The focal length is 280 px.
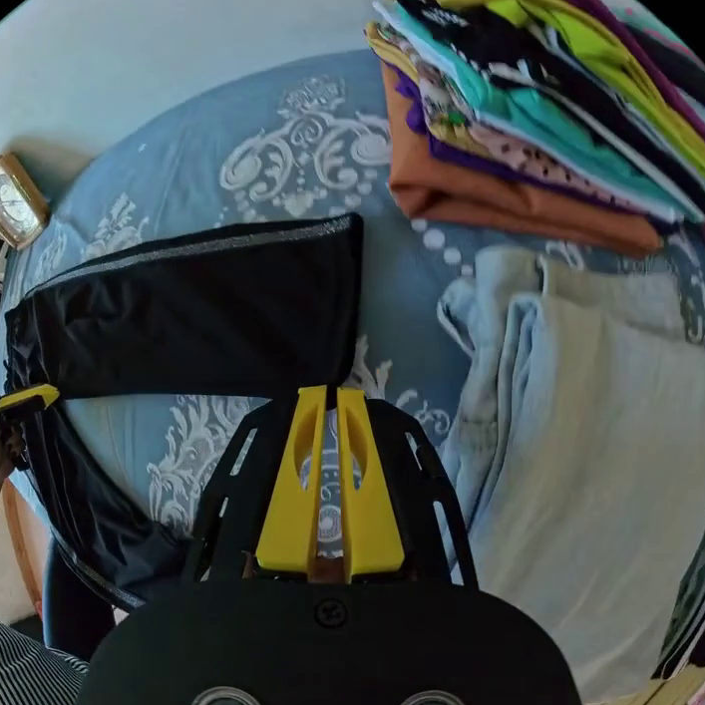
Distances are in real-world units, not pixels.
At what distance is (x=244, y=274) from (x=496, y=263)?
212 millimetres

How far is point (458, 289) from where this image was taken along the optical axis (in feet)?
0.58

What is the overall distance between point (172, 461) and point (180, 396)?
6.8 cm

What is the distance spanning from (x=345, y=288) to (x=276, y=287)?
0.201 feet

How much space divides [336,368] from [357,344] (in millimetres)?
26

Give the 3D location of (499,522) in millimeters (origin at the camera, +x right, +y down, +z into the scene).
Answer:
(77, 83, 115)

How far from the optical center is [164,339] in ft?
0.84

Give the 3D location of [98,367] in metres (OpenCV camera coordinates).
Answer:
(-0.332, 0.005, 0.276)

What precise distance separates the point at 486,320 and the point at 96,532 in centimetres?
50.1

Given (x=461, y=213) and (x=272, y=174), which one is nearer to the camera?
(x=461, y=213)

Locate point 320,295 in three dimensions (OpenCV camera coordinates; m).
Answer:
(-0.026, -0.047, 0.229)

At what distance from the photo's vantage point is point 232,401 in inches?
9.11

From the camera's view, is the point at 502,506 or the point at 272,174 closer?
the point at 502,506

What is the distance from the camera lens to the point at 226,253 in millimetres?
264

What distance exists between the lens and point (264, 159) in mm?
291

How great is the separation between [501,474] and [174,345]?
29.6 cm

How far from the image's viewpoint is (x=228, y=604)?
0.04 m

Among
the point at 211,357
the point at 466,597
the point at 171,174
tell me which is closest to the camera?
the point at 466,597

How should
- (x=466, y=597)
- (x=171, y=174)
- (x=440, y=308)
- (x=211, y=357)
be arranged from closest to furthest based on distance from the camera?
(x=466, y=597), (x=440, y=308), (x=211, y=357), (x=171, y=174)

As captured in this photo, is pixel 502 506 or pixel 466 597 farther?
pixel 502 506

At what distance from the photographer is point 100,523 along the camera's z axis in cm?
22.9

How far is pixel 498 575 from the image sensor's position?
114mm

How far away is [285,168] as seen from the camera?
0.921 feet
